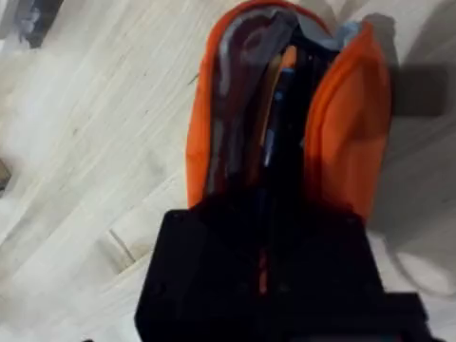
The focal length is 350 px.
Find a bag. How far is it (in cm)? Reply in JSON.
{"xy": [343, 131], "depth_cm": 16.5}
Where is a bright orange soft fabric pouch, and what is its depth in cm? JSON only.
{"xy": [349, 113], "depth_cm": 16.6}
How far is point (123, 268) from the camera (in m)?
0.393
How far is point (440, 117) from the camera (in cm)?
20.3
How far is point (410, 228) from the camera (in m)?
0.231
